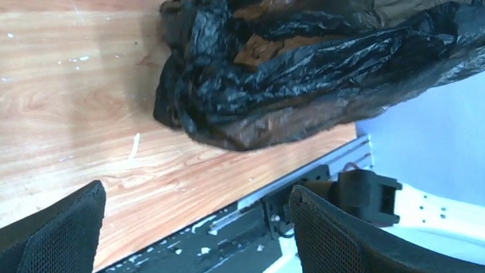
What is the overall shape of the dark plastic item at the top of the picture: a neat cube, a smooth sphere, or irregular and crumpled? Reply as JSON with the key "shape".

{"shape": "irregular and crumpled"}

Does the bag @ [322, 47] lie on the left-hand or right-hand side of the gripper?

Going by the photo, right.

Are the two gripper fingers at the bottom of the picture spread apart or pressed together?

They are spread apart.

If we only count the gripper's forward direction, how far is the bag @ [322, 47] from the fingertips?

About 14 centimetres along the axis.

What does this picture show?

A wrist or hand-held camera looks past two dark gripper fingers at a crumpled black plastic bag above a light wooden surface, with some dark equipment and a bluish-white area at the right.

